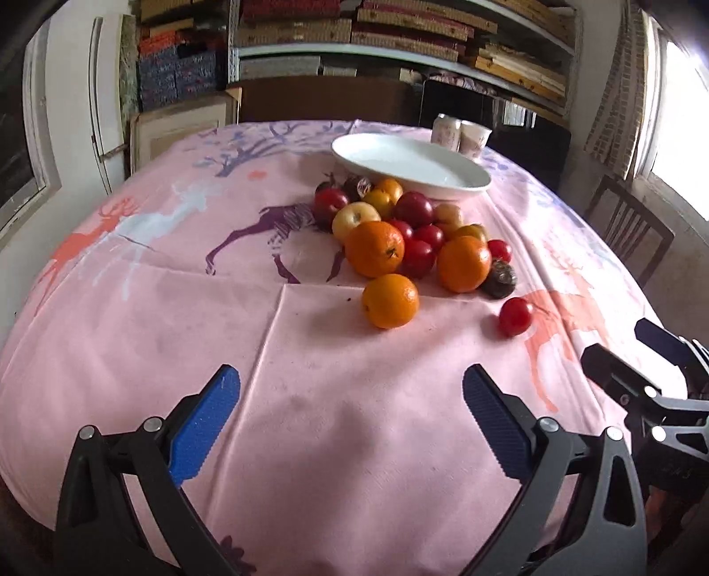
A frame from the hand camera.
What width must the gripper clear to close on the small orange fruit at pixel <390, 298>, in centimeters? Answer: roughly 4 centimeters
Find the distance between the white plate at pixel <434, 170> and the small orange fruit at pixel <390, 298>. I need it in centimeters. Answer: roughly 35 centimeters
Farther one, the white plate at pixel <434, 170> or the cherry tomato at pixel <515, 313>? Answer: the white plate
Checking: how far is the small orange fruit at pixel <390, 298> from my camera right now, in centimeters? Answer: roughly 17 centimeters
